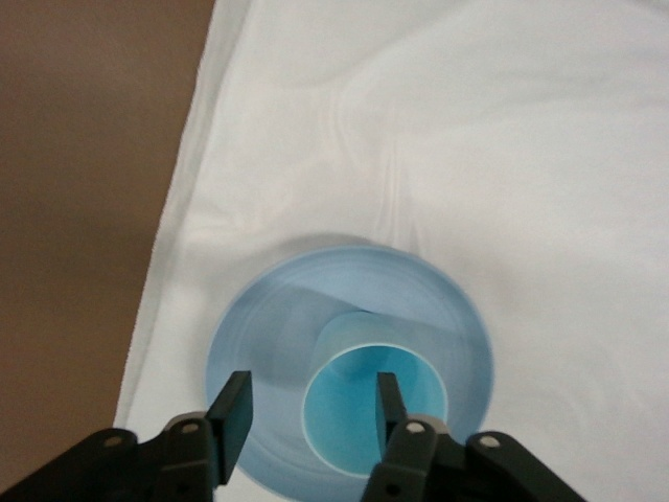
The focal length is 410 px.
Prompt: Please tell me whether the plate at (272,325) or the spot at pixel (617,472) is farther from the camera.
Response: The spot at pixel (617,472) is further.

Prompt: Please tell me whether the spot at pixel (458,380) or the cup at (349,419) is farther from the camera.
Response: The spot at pixel (458,380) is further.

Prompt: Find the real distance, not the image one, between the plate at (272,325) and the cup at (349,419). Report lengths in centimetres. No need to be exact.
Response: That's roughly 8 cm.

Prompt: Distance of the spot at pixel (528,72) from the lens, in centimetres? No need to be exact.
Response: I'd estimate 25 cm.

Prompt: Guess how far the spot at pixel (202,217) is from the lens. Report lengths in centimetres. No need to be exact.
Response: Looks like 26 cm.

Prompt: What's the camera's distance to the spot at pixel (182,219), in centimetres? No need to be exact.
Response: Roughly 26 cm.

